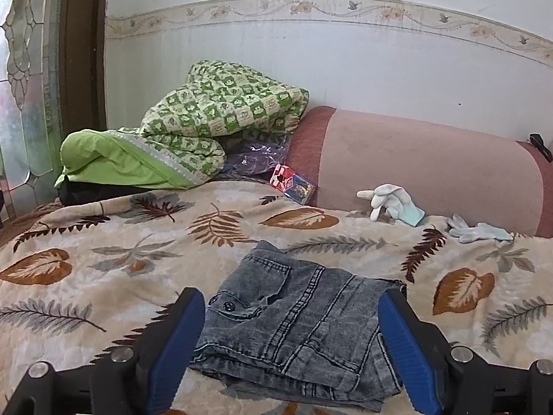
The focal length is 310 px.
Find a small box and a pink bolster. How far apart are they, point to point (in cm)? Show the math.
Small box: at (295, 182), depth ≈ 78.1 cm
Pink bolster: at (425, 169), depth ≈ 71.3 cm
Gap across the image ≈ 31.9 cm
Depth gap = 78.1 - 71.3 = 6.8 cm
Distance = √(gap across the image² + depth gap²) = √(31.9² + 6.8²) = 32.6 cm
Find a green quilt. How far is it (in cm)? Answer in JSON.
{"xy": [202, 123], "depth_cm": 74.1}
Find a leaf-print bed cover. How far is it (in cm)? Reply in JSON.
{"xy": [80, 271], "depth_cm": 42.9}
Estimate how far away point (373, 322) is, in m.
0.320
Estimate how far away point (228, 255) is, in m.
0.535
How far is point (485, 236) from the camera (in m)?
0.630
